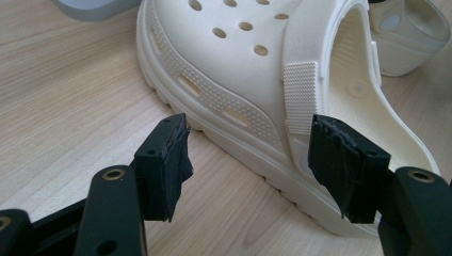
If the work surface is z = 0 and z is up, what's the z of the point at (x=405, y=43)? 0.036 metres
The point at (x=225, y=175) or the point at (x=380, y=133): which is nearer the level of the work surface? the point at (x=225, y=175)
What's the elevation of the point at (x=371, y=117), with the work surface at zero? 0.044 metres
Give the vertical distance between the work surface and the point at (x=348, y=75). 0.055 metres
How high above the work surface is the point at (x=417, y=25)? 0.049 metres
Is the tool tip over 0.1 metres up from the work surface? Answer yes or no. no
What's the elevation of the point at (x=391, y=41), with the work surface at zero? 0.031 metres
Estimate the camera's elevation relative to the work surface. 0.165 metres
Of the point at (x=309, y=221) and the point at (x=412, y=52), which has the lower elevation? the point at (x=309, y=221)
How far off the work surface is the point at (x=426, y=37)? 0.048 metres
